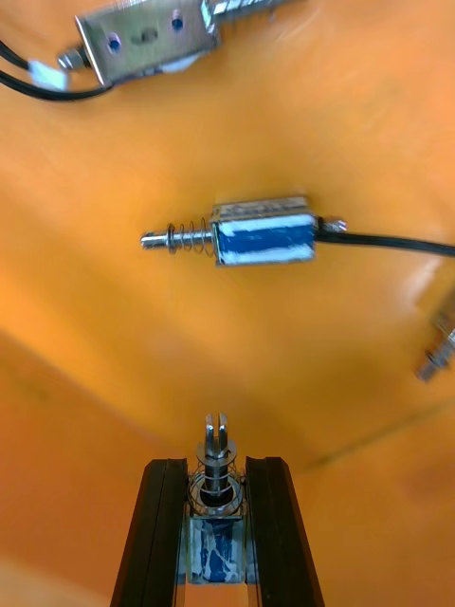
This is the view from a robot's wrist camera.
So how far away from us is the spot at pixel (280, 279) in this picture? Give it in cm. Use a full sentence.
The distance from the camera to the spot at pixel (280, 279) is 13.0 centimeters.

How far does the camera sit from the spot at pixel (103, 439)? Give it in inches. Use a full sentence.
Along the camera's viewing axis, the spot at pixel (103, 439) is 6.2 inches out.

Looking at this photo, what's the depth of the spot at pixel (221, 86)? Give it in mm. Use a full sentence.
In this image, the depth of the spot at pixel (221, 86) is roughly 100 millimeters.

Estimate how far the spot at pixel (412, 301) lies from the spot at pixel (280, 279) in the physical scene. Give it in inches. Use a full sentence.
The direct distance between the spot at pixel (280, 279) and the spot at pixel (412, 301) works out to 1.9 inches.

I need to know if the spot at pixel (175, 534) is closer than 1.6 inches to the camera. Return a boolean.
False

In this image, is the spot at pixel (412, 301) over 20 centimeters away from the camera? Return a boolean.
False

